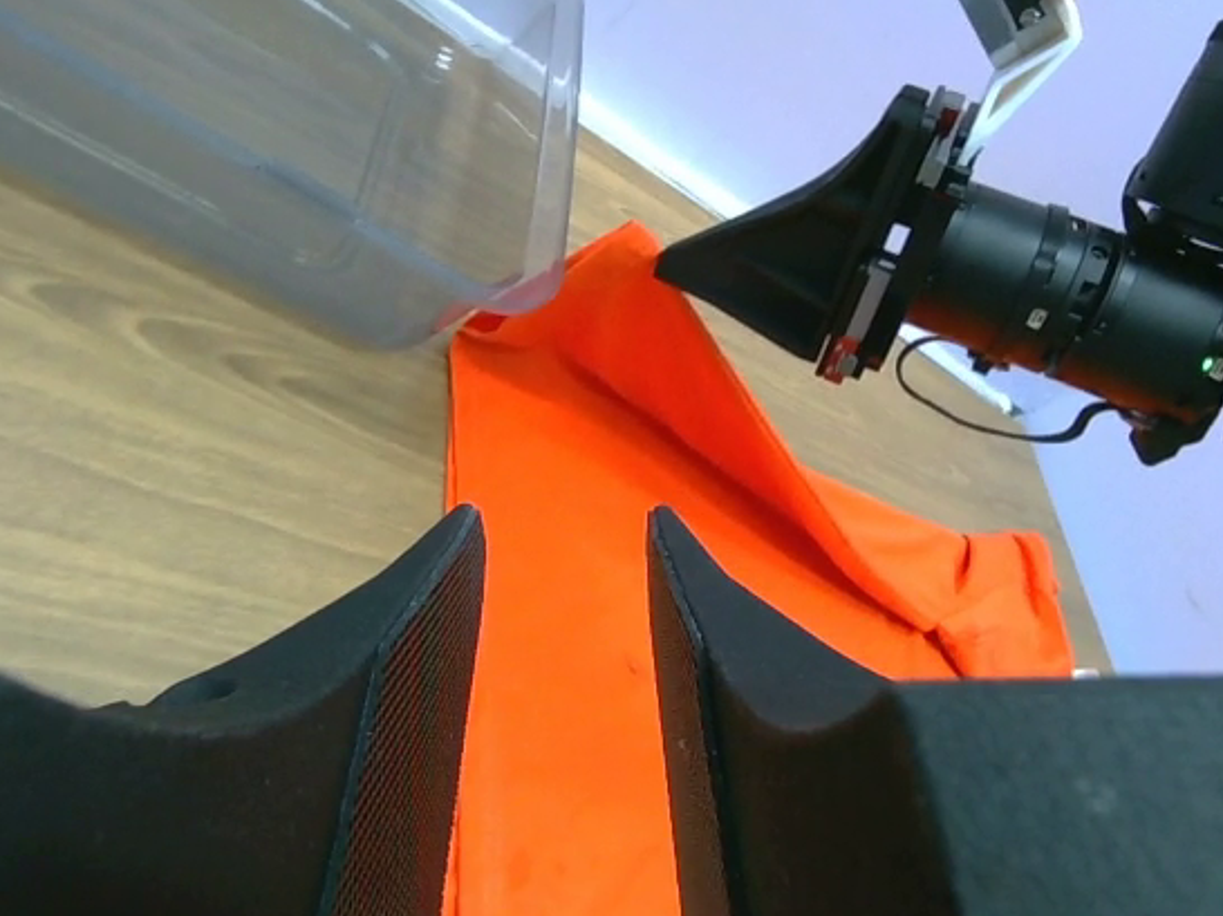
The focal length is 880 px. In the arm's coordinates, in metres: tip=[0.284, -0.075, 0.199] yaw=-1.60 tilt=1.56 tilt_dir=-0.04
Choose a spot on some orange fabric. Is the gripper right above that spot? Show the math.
Orange fabric: at (599, 406)
Going straight down, the gripper lands at: (181, 775)
Offset right in the picture ~ 0.160 m
Offset up in the picture ~ 0.221 m
Picture right, in the arm's axes = (cos(yaw), sin(yaw)) = (cos(-1.60), sin(-1.60)) = (-0.029, -1.000)
Picture up, in the arm's axes = (-sin(yaw), cos(yaw)) = (1.000, -0.029)
Move = offset right * picture right + offset up * picture up = 0.160 * (-0.029, -1.000) + 0.221 * (1.000, -0.029) = (0.216, -0.166) m
Target = tip + move = (0.284, -0.075) + (0.216, -0.166) = (0.500, -0.241) m
Distance to move = sqrt(0.216**2 + (-0.166)**2) = 0.272 m
Lined up (within 0.02 m)? 0.272 >= 0.02, so no
